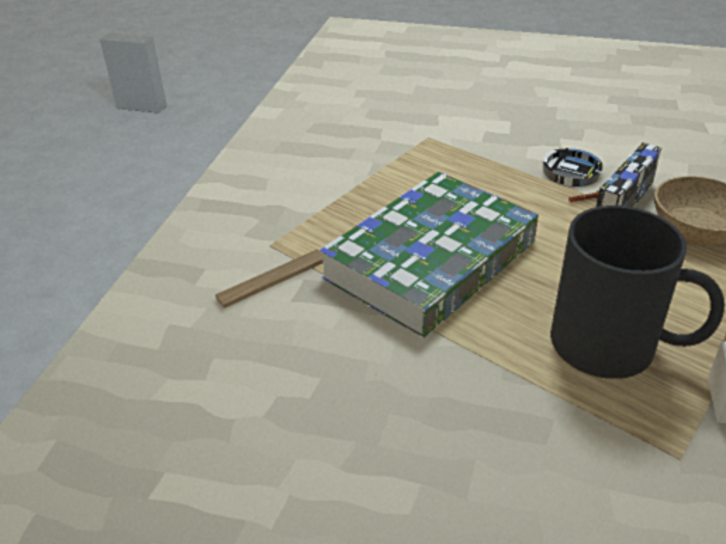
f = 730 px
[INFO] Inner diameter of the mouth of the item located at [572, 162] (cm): 5.6 centimetres
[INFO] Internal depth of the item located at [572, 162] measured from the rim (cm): 0.9 centimetres
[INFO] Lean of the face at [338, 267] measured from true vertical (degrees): 0°
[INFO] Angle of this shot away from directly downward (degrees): 50°
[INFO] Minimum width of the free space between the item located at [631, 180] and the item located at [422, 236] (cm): 6.5 centimetres
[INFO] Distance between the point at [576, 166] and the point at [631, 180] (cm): 11.2 centimetres
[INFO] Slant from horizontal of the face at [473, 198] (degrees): 0°
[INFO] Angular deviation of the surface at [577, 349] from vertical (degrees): 0°
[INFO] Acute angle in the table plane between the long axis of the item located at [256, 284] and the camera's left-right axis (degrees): 36°
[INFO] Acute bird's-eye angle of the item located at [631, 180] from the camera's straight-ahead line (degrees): 39°
